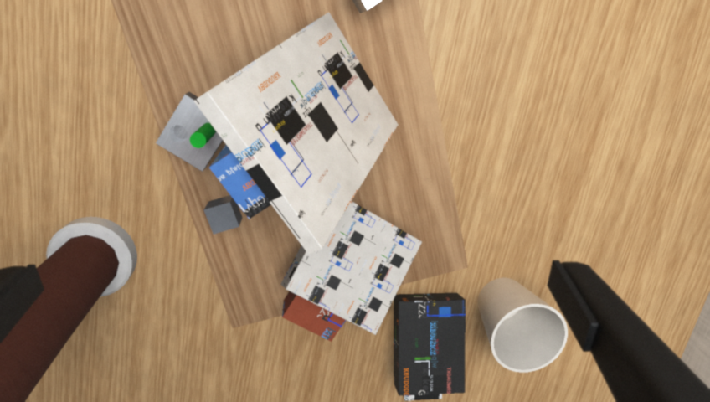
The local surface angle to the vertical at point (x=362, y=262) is 68°.
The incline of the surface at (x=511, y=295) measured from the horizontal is 82°.
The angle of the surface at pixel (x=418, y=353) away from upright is 75°.
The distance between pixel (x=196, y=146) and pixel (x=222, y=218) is 10.1 centimeters.
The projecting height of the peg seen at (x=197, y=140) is 5.5 centimeters.
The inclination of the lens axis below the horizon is 71°.
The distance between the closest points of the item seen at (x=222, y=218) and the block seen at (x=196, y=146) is 3.8 centimeters.
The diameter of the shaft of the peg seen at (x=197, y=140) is 1.5 centimeters.
